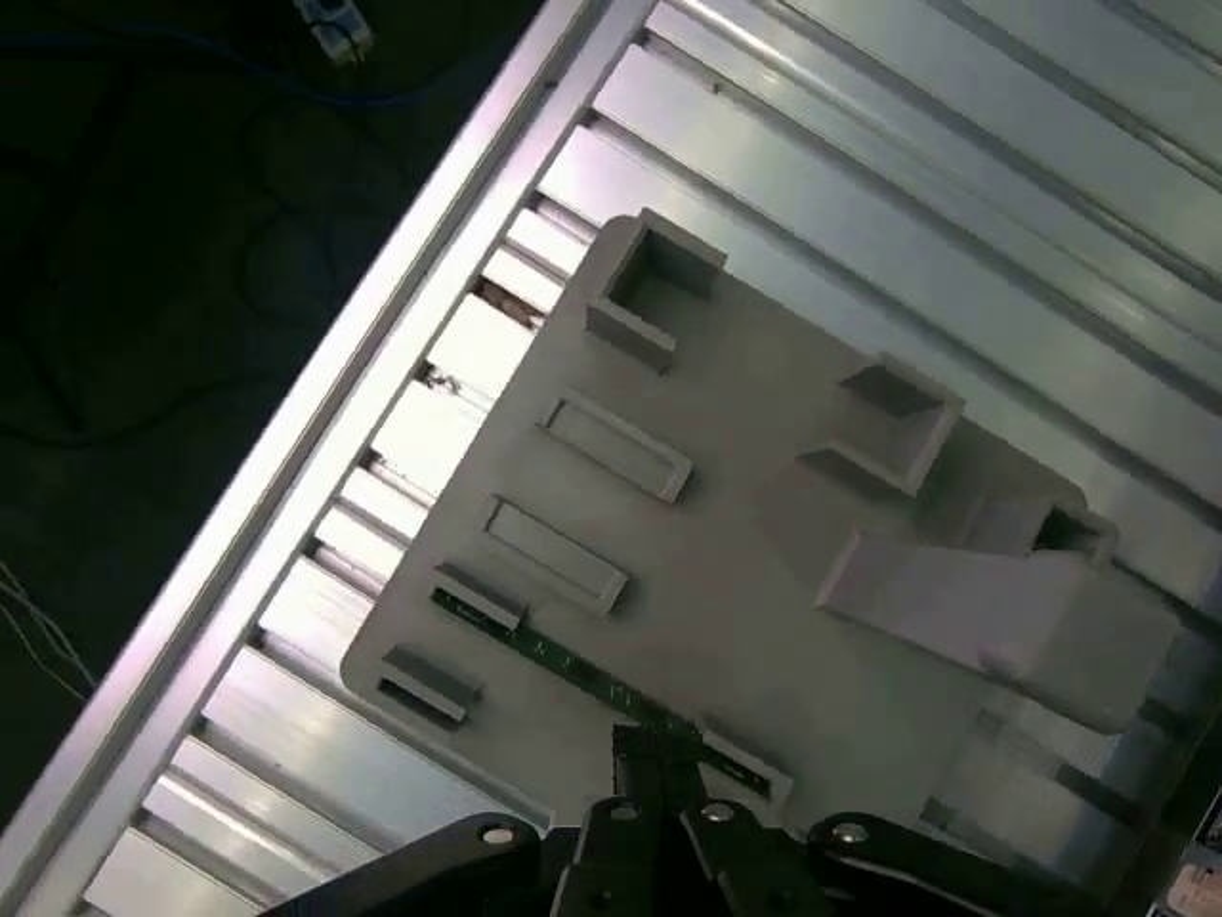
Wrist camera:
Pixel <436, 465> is 0 millimeters above the table.
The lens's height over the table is 292 millimeters.
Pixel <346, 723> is 0 millimeters above the table.
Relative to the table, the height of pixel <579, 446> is 16 millimeters.
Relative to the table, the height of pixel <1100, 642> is 145 millimeters.
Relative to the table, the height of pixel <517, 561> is 18 millimeters.
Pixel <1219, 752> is 18 millimeters above the table.
